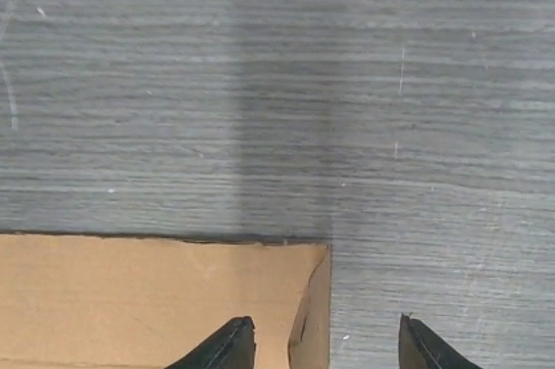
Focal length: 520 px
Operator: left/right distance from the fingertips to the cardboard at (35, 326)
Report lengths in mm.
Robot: 125 left
